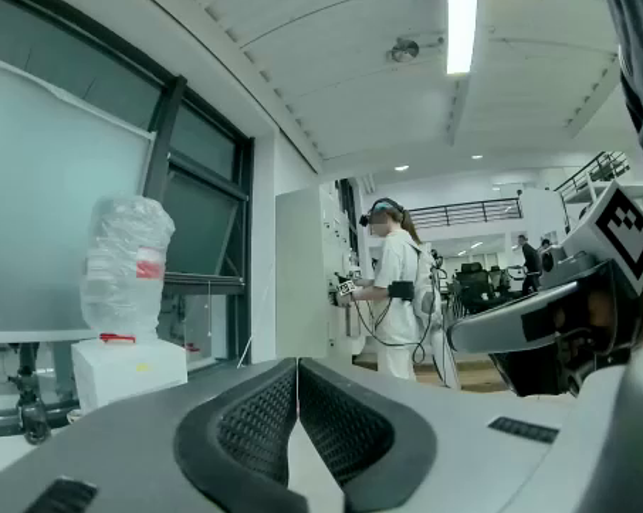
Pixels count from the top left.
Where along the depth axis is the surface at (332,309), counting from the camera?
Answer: 1.78 meters
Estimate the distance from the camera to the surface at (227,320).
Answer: 1.88 meters
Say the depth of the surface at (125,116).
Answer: 0.94 meters
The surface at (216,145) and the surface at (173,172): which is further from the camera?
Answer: the surface at (216,145)
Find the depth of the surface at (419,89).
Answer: 1.98 meters
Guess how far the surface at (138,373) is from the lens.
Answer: 0.45 meters
